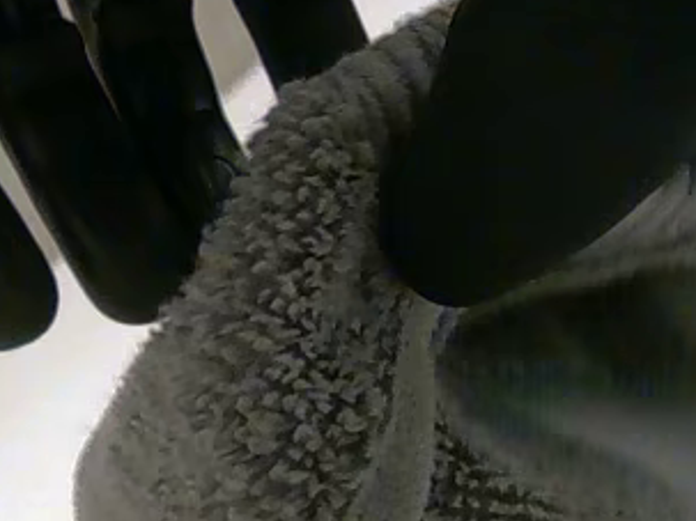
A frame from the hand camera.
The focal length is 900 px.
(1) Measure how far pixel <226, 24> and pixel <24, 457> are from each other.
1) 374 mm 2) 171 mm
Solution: 1
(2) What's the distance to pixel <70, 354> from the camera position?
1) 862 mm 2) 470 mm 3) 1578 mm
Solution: 2
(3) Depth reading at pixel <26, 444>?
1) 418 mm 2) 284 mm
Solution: 1
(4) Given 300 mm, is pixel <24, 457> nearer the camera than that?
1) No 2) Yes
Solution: 1
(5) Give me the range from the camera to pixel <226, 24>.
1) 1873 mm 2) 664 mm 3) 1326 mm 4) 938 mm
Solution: 2
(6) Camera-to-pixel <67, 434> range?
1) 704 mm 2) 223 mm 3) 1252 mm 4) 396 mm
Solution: 4
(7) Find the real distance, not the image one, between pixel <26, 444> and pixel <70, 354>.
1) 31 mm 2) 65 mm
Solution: 2
